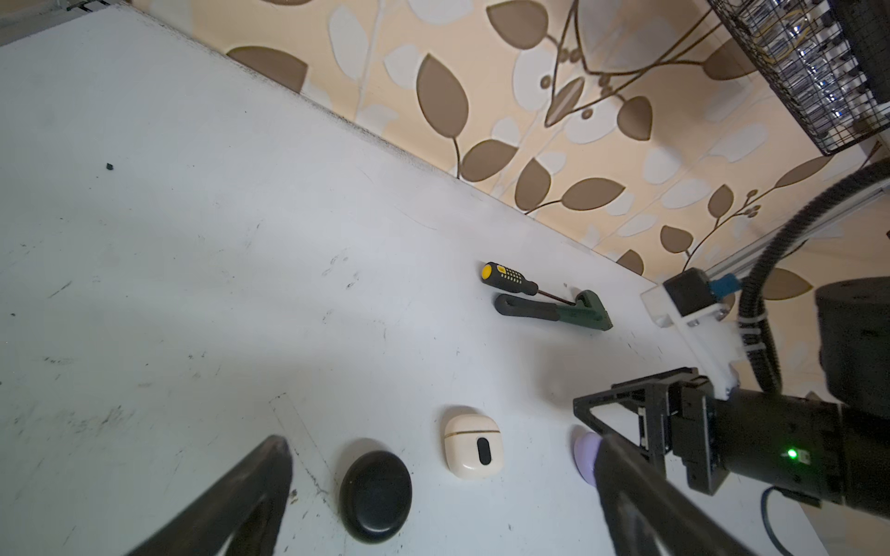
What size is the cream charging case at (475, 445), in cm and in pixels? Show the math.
Physical size ≈ 5.1 cm
Edges: (444, 450), (502, 442)
Size in pixels = √((502 - 444)² + (450 - 442)²) = 59 px
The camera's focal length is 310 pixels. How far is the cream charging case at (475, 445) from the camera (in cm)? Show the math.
Distance = focal length × physical size / size in pixels = 310 × 5.1 / 59 = 26.8 cm
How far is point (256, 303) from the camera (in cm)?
24.9
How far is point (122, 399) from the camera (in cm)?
18.0
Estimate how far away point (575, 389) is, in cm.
38.7
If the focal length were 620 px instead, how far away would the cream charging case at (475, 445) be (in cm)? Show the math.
Distance = focal length × physical size / size in pixels = 620 × 5.1 / 59 = 53.6 cm
